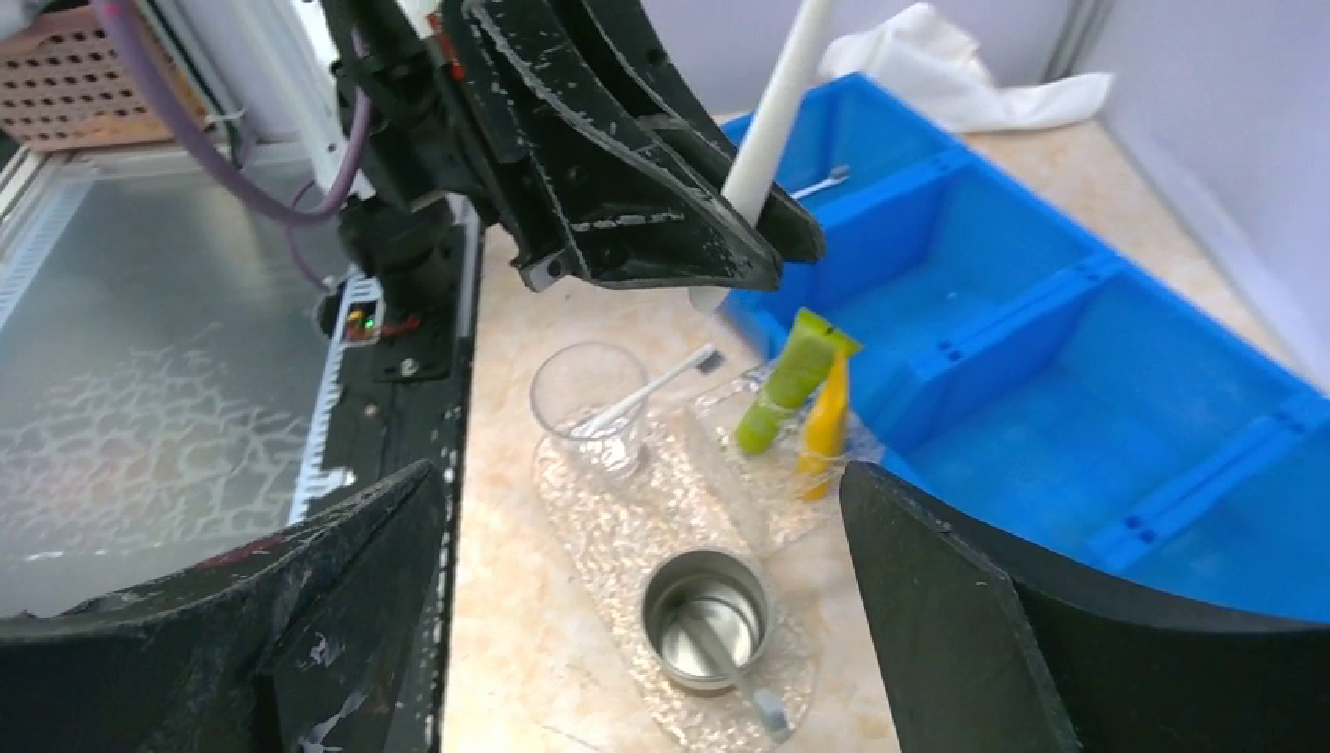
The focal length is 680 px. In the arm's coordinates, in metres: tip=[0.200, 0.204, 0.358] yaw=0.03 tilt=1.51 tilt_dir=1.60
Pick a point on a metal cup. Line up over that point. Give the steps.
Metal cup: pixel (704, 581)
Spot straight below the gripper: (669, 740)
Gap right in the picture: about 0.025 m
Gap up in the picture: about 0.086 m
Picture right, in the arm's axes = (cos(yaw), sin(yaw)) = (cos(0.03), sin(0.03)) = (1.000, 0.030)
Picture up, in the arm's axes = (-sin(yaw), cos(yaw)) = (-0.030, 1.000)
Move = gap right * picture right + gap up * picture up = 0.025 * (1.000, 0.030) + 0.086 * (-0.030, 1.000) = (0.022, 0.087) m
New position = tip + move = (0.200, 0.204) + (0.022, 0.087) = (0.222, 0.291) m
Distance to move = sqrt(0.022^2 + 0.087^2) = 0.090 m
Lined up before moving (within 0.02 m)? 0.090 >= 0.02, so no
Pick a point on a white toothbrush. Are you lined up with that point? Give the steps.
White toothbrush: pixel (607, 419)
Spot straight below the gripper: (669, 740)
Gap right in the picture: about -0.050 m
Gap up in the picture: about 0.242 m
Picture right, in the arm's axes = (cos(yaw), sin(yaw)) = (cos(0.03), sin(0.03)) = (1.000, 0.030)
Picture up, in the arm's axes = (-sin(yaw), cos(yaw)) = (-0.030, 1.000)
Move = gap right * picture right + gap up * picture up = -0.050 * (1.000, 0.030) + 0.242 * (-0.030, 1.000) = (-0.057, 0.240) m
New position = tip + move = (0.200, 0.204) + (-0.057, 0.240) = (0.143, 0.444) m
Distance to move = sqrt((-0.057)^2 + 0.240^2) = 0.247 m
Lined up (within 0.02 m)? 0.247 >= 0.02, so no
